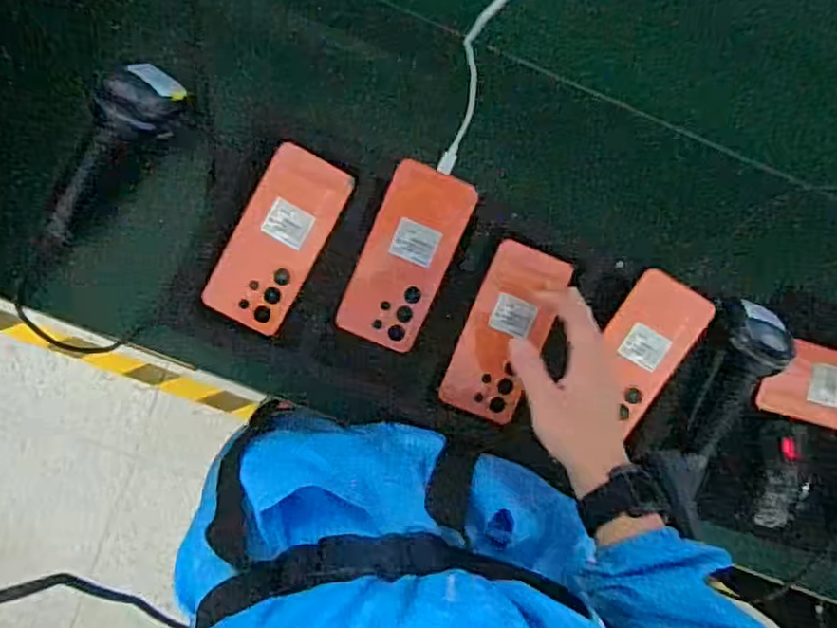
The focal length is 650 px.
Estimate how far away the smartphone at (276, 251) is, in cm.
61.2
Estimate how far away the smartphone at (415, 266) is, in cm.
60.6
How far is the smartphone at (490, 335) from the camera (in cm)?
61.7
